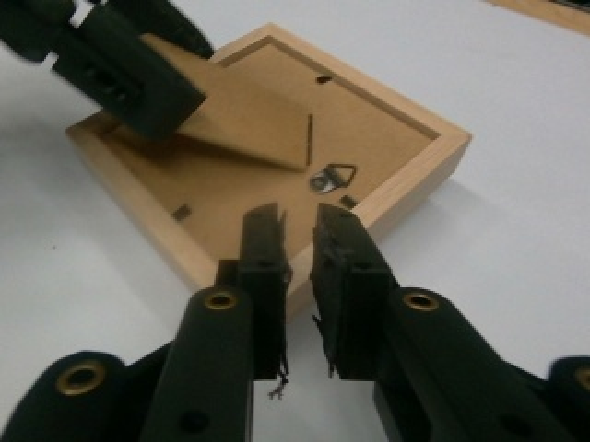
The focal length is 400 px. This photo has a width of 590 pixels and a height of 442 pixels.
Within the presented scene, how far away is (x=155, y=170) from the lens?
0.154 m

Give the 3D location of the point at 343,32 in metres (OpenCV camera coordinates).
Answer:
(0.034, -0.135, 0.289)

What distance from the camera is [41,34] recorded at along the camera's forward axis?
0.096m

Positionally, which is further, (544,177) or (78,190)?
(544,177)

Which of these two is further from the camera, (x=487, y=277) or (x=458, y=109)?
(x=458, y=109)

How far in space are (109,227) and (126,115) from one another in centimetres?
6.6

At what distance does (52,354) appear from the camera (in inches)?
5.19

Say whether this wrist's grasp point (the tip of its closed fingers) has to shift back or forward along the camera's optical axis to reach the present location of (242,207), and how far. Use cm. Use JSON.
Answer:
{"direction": "forward", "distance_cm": 3.5}

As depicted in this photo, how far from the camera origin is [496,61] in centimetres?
27.7

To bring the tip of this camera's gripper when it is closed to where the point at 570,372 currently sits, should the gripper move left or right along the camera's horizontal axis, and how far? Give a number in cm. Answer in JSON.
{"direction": "right", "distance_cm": 4.1}

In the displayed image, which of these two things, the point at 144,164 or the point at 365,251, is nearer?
the point at 365,251

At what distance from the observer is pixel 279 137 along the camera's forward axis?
6.25 inches

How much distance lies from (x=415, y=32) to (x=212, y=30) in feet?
0.476

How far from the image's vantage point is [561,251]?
181 mm

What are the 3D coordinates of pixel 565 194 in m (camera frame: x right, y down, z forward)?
(0.128, -0.013, 0.203)

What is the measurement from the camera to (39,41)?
9.7 centimetres

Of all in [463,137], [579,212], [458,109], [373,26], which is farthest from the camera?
[373,26]

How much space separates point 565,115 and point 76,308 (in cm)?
27.3

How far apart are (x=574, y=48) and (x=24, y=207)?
356 mm

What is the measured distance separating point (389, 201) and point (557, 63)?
218mm

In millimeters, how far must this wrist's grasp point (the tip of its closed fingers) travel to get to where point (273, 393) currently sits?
54

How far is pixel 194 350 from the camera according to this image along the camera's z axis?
0.193 ft

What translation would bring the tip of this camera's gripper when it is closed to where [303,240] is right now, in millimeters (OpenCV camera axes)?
(4, 0, 15)

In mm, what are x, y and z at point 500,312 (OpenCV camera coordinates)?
(78, 35, 160)

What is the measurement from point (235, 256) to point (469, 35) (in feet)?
0.859

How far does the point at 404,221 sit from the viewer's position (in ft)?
0.603

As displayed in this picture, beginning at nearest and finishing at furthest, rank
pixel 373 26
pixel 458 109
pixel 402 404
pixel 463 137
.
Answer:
1. pixel 402 404
2. pixel 463 137
3. pixel 458 109
4. pixel 373 26
